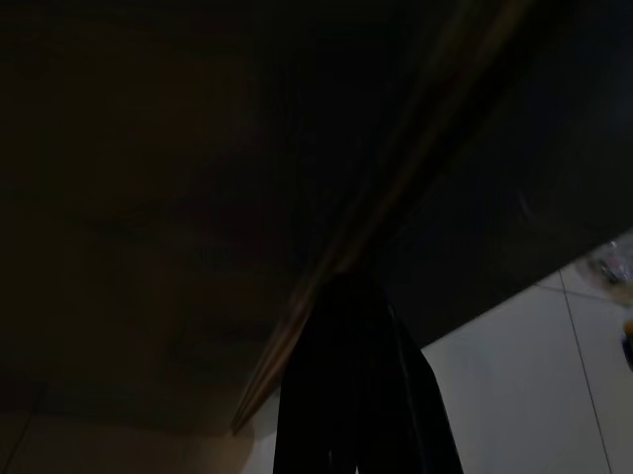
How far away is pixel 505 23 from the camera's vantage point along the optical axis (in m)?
0.11

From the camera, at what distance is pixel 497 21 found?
0.352 feet
